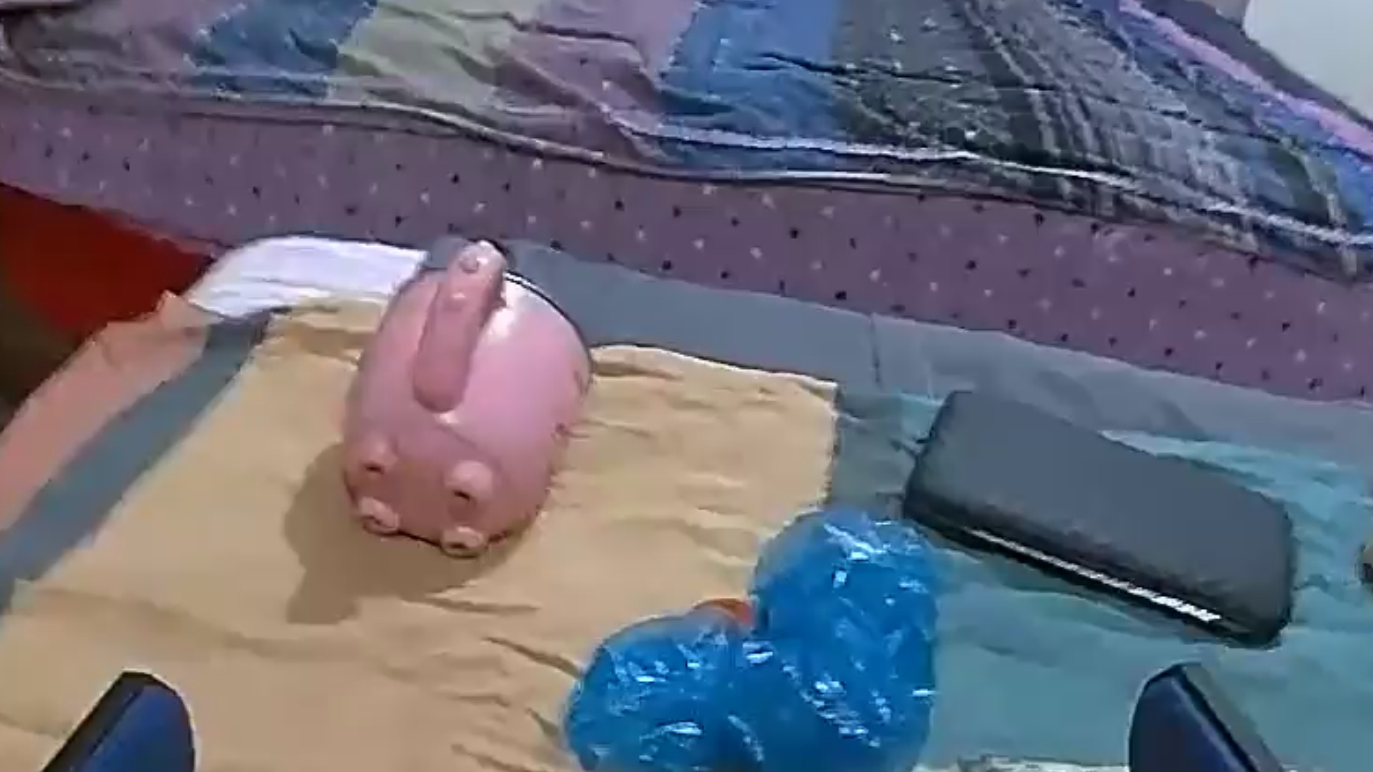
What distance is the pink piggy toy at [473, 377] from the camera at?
~34.7 cm.
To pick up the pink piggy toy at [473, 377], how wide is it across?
~7.0 cm.
